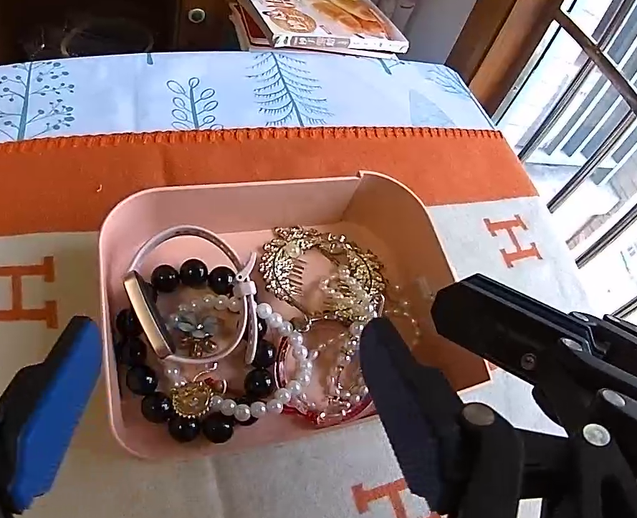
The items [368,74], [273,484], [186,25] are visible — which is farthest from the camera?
[186,25]

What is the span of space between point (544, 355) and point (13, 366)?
227 millimetres

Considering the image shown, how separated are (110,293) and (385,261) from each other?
162mm

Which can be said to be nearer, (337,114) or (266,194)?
(266,194)

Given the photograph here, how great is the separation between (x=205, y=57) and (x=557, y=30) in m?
0.694

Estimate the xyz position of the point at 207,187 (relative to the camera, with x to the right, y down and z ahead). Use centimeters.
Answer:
(-5.5, -3.6, 21.4)

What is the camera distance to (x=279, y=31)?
1.811ft

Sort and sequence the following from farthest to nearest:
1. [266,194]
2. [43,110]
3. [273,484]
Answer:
[43,110], [266,194], [273,484]

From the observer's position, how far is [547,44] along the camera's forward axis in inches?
27.19

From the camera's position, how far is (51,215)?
8.84 inches

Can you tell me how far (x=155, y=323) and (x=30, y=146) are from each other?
0.546 ft

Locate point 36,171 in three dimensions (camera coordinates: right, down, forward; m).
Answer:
(-0.176, -0.053, 0.234)

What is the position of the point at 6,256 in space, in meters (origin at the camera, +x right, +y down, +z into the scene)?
(-0.174, 0.003, 0.204)

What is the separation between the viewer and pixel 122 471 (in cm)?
17.7

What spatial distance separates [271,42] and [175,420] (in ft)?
1.710

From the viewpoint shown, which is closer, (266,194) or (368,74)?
(266,194)

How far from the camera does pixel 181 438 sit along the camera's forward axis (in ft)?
0.612

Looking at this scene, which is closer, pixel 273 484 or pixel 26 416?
pixel 26 416

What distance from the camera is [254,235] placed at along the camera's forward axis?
26.0 cm

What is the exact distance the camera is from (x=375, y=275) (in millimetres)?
257

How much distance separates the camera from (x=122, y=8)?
940 mm

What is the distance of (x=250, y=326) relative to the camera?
207 millimetres

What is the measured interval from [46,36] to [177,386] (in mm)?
1087
